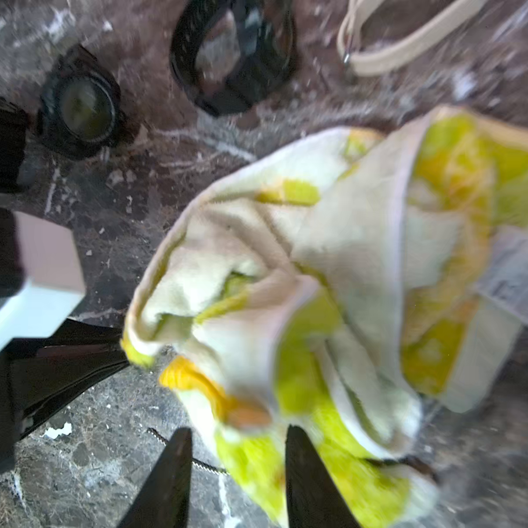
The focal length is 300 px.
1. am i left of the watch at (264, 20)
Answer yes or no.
yes
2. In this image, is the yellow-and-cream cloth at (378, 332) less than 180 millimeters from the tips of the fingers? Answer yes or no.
yes
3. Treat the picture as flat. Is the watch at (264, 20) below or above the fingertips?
above
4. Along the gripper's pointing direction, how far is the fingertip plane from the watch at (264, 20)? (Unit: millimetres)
119 millimeters
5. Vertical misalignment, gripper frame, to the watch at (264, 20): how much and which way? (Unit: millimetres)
up 126 millimeters
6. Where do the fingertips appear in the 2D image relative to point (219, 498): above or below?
above
